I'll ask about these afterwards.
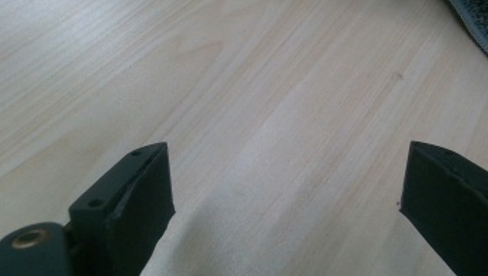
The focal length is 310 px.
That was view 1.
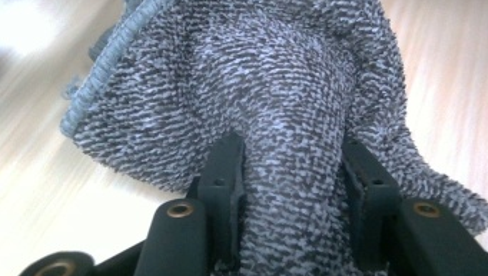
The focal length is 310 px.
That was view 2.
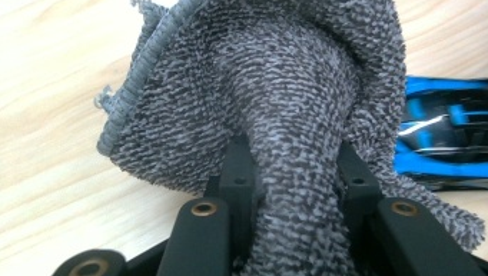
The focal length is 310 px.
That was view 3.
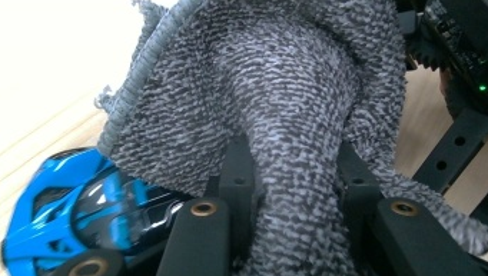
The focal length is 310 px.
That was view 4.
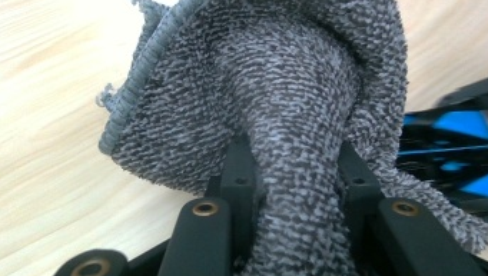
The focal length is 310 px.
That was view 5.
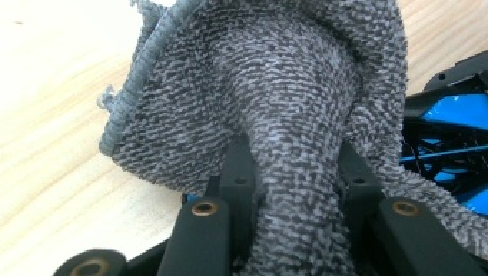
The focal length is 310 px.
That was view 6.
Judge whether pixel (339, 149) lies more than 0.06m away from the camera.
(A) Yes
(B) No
A
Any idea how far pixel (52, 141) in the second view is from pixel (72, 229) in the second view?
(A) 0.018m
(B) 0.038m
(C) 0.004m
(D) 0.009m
B
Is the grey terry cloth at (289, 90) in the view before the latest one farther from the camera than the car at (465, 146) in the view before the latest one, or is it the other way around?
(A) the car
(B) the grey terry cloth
A
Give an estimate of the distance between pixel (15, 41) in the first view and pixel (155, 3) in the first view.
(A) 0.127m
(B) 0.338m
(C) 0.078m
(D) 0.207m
C
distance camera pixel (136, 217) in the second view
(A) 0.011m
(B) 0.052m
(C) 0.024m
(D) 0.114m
D
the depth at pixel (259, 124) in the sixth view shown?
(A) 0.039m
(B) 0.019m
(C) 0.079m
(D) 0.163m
C
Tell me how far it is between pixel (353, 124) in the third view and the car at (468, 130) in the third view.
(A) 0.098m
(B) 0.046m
A
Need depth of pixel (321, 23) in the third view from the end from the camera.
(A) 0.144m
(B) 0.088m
B
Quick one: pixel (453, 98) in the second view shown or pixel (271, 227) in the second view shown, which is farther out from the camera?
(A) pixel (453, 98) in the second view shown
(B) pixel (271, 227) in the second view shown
A
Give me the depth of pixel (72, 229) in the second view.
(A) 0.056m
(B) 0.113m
B
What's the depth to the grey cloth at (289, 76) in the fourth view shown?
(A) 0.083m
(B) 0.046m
A
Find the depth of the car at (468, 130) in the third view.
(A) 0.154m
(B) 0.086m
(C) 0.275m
A
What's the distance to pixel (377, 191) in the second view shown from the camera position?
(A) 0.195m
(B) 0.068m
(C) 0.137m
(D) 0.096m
B
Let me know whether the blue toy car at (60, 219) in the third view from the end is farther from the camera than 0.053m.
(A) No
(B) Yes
B
